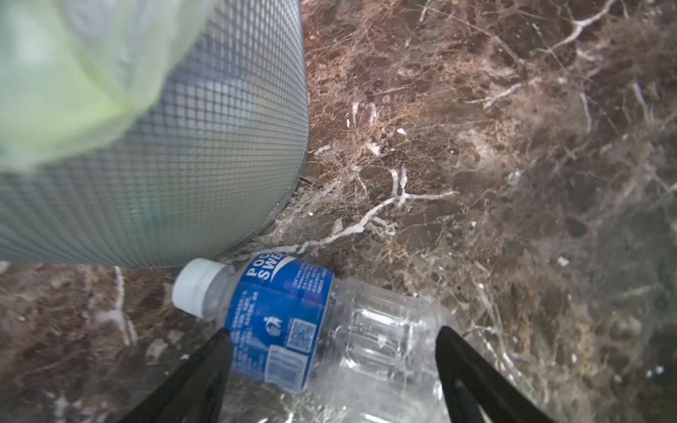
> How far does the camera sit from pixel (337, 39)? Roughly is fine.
about 257mm
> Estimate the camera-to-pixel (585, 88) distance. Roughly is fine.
about 229mm
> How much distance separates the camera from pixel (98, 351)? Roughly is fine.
about 173mm
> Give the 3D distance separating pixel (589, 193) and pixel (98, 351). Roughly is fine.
about 399mm
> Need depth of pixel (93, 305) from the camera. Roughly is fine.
about 182mm
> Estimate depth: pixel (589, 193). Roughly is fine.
about 197mm
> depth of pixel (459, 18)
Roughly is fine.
about 262mm
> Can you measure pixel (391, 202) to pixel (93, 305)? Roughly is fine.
about 246mm
